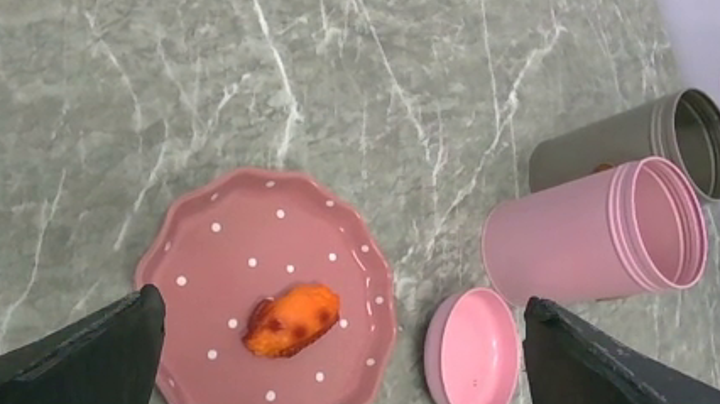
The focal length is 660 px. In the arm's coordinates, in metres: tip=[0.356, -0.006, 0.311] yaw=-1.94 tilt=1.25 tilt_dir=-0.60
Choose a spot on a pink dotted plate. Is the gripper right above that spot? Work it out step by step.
Pink dotted plate: pixel (256, 234)
Going straight down, the gripper lands at: (69, 378)
Error right in the picture ≈ 0.108 m
Error up in the picture ≈ 0.105 m
Picture right, in the arm's axes = (cos(yaw), sin(yaw)) = (cos(-1.94), sin(-1.94)) = (-0.361, -0.933)
Picture up, in the arm's axes = (-sin(yaw), cos(yaw)) = (0.933, -0.361)
Move = error right × picture right + error up × picture up = 0.108 × (-0.361, -0.933) + 0.105 × (0.933, -0.361) = (0.059, -0.139) m
Goal = tip + move = (0.356, -0.006) + (0.059, -0.139) = (0.415, -0.145) m
Distance to move = √(0.059² + (-0.139)²) = 0.151 m
Lined up (within 0.02 m)? 0.151 ≥ 0.02, so no
